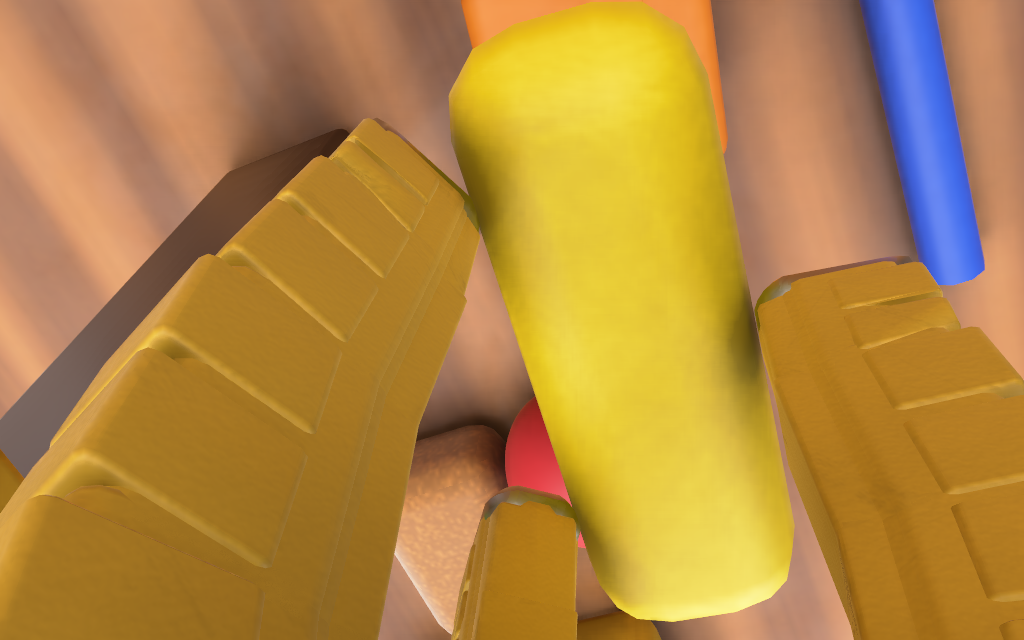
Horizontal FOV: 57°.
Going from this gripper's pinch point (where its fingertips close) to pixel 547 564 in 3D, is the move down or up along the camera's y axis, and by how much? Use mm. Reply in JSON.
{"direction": "down", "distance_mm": 27}

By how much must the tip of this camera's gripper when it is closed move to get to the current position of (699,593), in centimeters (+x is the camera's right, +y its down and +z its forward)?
(1.9, 3.4, 1.1)

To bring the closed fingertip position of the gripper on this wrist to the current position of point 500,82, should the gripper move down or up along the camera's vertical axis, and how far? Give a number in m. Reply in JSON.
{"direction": "up", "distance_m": 0.037}

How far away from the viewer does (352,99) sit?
256 mm

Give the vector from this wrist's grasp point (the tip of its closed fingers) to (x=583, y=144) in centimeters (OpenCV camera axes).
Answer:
(-0.2, -2.9, -2.3)

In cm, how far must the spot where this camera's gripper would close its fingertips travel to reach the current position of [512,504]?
2.5

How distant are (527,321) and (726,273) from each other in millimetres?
27

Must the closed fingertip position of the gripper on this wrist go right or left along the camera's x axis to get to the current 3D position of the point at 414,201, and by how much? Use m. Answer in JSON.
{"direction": "left", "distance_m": 0.021}

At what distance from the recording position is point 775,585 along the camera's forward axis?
0.150 metres

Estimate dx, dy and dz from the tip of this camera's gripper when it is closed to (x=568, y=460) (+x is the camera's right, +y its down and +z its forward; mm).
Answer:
(-2, 13, 6)

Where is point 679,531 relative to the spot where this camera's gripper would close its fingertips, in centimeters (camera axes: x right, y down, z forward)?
(1.5, 2.3, 0.6)

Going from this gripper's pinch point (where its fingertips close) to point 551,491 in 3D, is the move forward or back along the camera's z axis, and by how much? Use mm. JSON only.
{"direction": "forward", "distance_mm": 125}

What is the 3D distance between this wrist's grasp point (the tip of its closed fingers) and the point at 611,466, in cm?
1.3

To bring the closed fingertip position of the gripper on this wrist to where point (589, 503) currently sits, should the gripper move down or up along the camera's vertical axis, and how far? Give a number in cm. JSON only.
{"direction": "down", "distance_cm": 1.9}

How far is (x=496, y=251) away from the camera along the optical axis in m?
0.125

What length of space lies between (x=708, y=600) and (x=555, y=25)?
0.293ft

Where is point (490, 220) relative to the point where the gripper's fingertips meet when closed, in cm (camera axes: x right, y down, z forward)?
(-1.3, -2.1, -1.3)

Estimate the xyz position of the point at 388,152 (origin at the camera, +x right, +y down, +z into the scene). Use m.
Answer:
(-0.015, -0.020, 0.115)

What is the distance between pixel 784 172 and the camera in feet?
0.843
